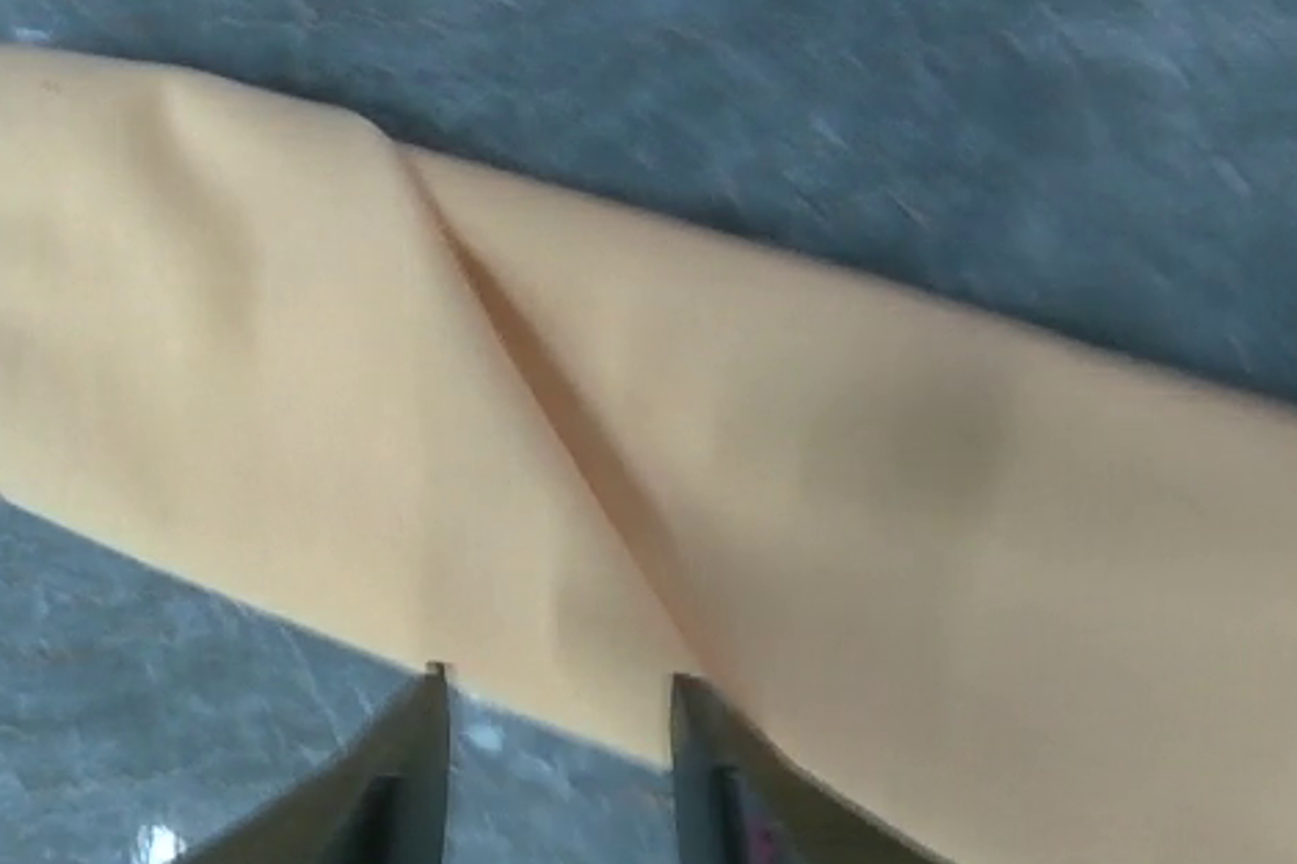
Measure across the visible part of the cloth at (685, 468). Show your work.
Real size ≈ 8.3 cm
Opposite edges: (599, 741), (755, 246)
Size in pixels = sqrt((755 - 599)^2 + (741 - 246)^2) = 519 px
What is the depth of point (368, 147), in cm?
16.6
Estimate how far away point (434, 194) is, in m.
0.167
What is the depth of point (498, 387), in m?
0.167
